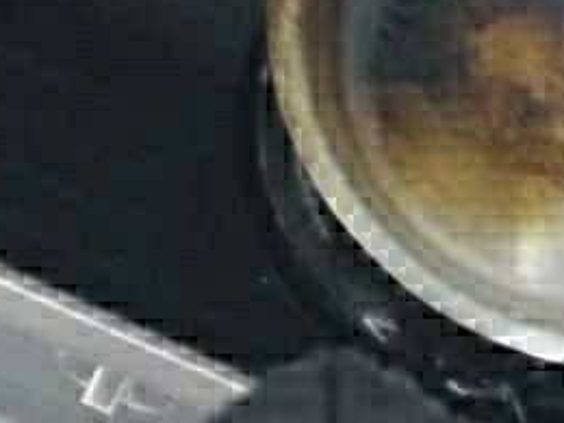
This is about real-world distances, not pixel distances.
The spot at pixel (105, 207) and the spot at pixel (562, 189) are 15 centimetres apart.
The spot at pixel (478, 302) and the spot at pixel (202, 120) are 10 centimetres apart.
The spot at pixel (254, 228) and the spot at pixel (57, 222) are 6 centimetres apart.
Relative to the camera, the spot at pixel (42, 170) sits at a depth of 44 centimetres.
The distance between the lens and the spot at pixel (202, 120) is 45 centimetres.
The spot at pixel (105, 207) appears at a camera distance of 44 centimetres.
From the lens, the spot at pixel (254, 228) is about 44 centimetres away.
